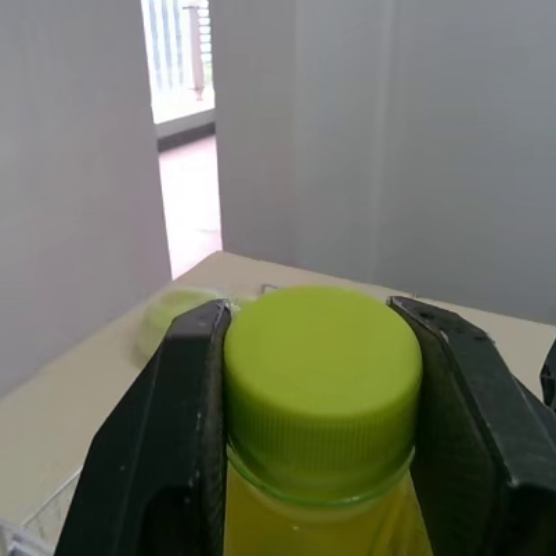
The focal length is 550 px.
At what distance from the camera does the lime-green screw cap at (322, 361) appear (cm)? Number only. 7.9
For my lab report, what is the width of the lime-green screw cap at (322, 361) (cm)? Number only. 2.7
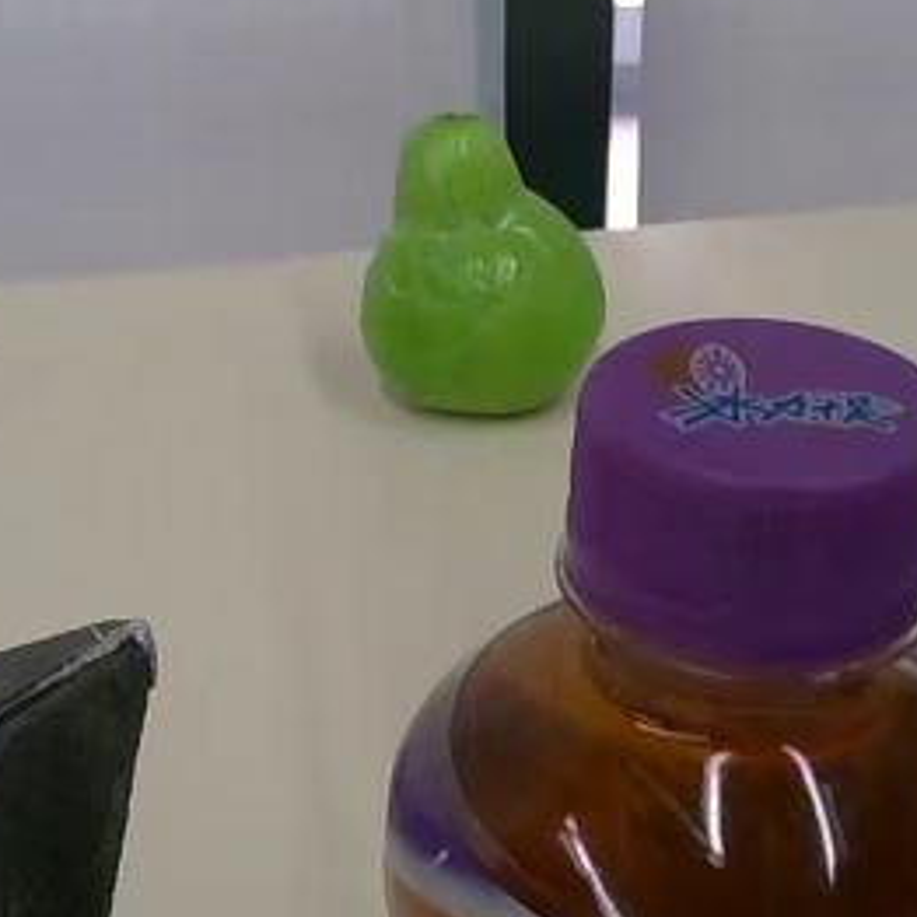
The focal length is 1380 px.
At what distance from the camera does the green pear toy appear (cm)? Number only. 40.4
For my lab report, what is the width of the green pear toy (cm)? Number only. 6.8
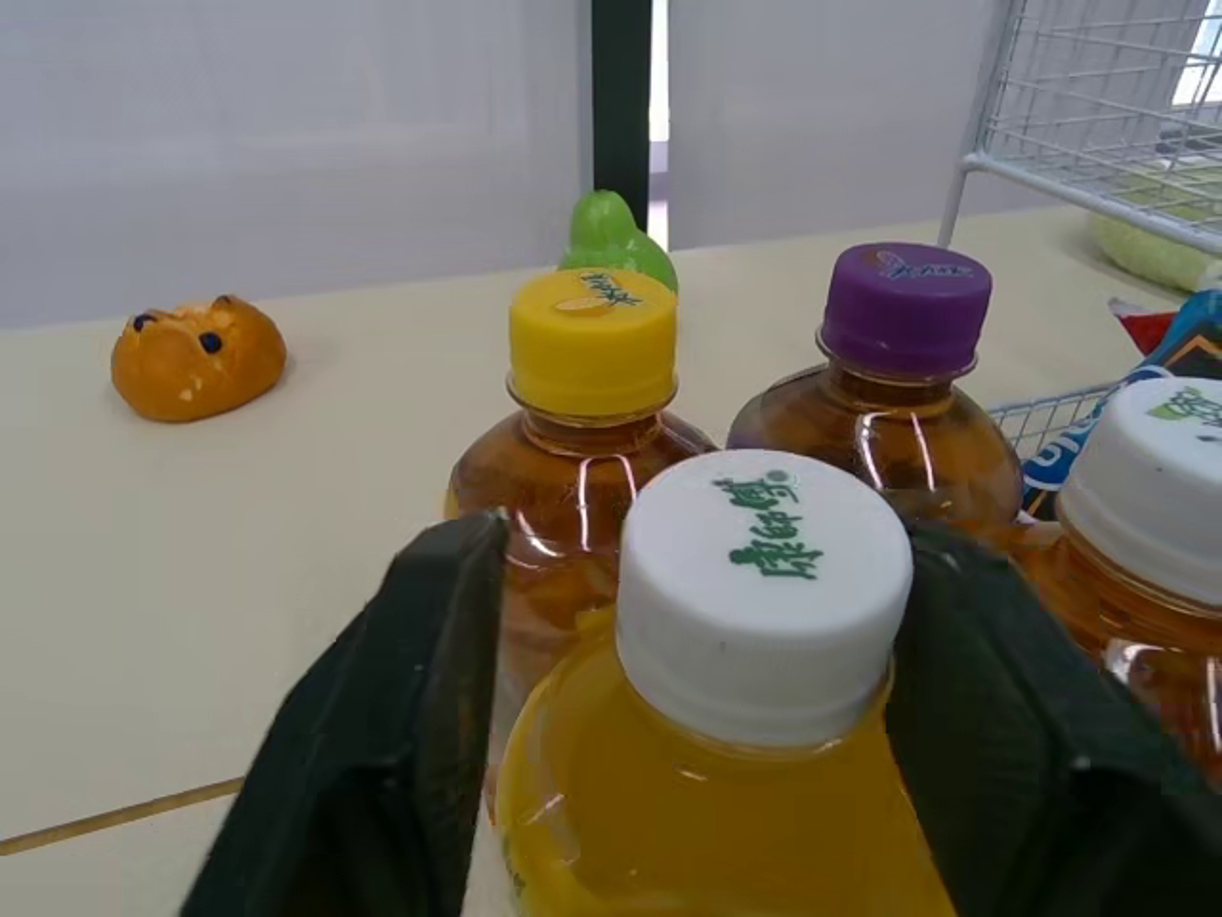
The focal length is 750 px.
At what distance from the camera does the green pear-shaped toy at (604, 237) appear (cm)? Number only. 43.2
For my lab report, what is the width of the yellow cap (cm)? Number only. 2.8
